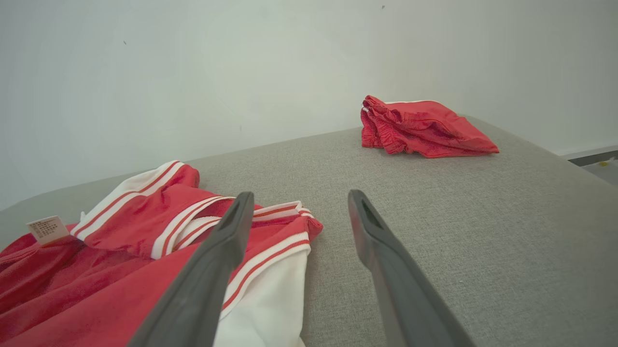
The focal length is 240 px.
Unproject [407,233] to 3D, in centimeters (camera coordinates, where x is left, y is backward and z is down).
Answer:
(-9.2, -22.3, 4.0)

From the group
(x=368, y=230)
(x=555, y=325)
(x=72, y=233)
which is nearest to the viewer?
(x=368, y=230)

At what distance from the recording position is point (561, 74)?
58.1 centimetres

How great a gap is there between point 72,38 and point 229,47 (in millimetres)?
350

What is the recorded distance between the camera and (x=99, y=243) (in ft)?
0.68

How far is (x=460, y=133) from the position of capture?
0.961 feet

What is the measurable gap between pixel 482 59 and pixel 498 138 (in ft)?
1.12

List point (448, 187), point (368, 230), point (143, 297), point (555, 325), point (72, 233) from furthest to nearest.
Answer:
point (448, 187) → point (72, 233) → point (143, 297) → point (555, 325) → point (368, 230)

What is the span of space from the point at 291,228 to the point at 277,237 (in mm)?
13

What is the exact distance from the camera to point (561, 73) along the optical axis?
0.58 meters

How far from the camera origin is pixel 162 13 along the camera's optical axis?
0.48m

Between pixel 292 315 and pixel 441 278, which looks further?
pixel 441 278

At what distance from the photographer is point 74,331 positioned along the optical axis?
17.3 cm

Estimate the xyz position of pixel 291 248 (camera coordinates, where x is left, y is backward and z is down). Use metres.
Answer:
(0.013, -0.176, 0.043)

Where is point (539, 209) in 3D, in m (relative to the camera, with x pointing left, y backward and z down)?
(-0.222, -0.221, 0.018)

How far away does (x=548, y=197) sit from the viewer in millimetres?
232

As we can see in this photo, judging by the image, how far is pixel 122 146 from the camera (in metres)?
0.62

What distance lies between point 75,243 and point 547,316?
1.381ft

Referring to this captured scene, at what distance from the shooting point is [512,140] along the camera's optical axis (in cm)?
34.2

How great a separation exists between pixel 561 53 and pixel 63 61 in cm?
120.7

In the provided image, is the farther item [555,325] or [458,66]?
[458,66]

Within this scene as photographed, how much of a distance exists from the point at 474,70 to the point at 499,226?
544 mm
